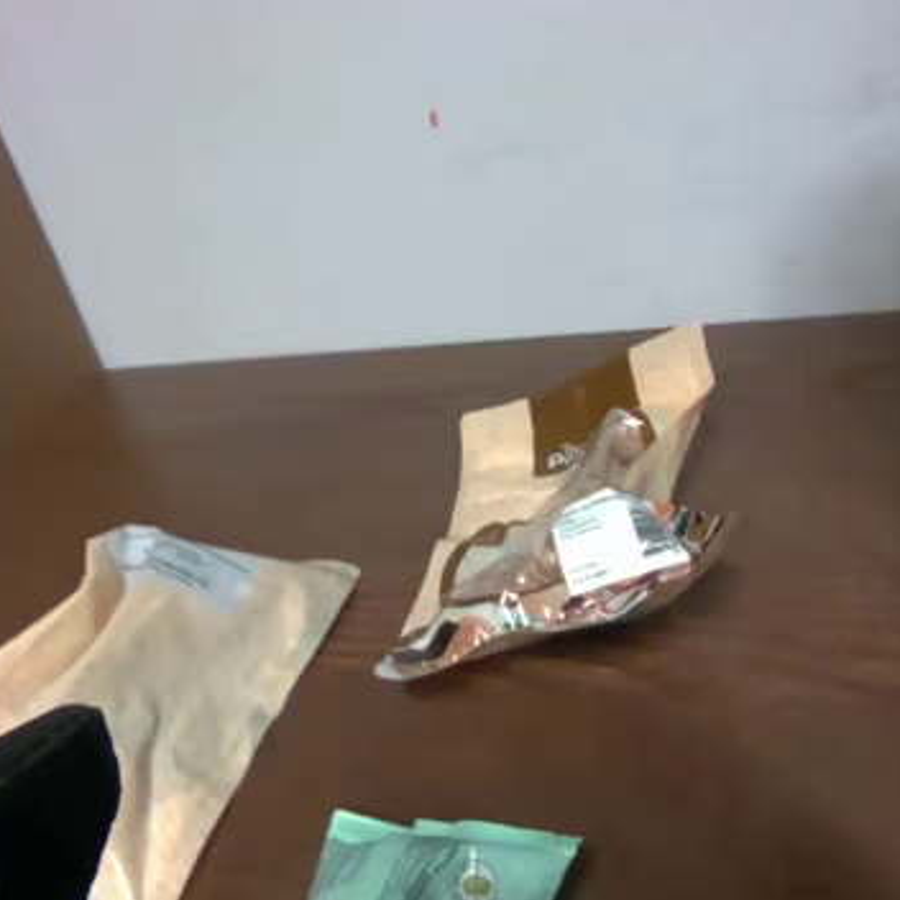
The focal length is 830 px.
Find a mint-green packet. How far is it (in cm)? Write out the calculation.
Pixel: (438, 870)
Edge pixels: (320, 865), (568, 865)
Apparent size = 568 − 320 = 248 px
Real size ≈ 7.5 cm
Depth = focal length × real size ÷ apparent size = 830 × 7.5 ÷ 248 = 25.1 cm
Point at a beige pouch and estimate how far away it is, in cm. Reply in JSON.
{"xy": [177, 643], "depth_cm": 34.8}
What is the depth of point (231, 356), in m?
0.713
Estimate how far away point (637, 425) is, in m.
0.414
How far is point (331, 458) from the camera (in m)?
0.535
